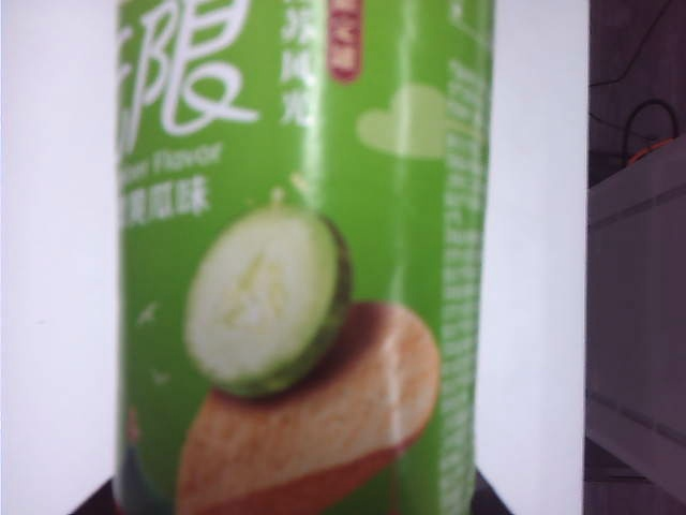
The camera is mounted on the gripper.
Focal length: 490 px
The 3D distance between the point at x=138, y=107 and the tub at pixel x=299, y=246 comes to 0.029 m.
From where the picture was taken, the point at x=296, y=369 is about 0.061 m away.
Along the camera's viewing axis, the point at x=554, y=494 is 0.268 m out.
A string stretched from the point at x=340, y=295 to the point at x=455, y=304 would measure 0.019 m.
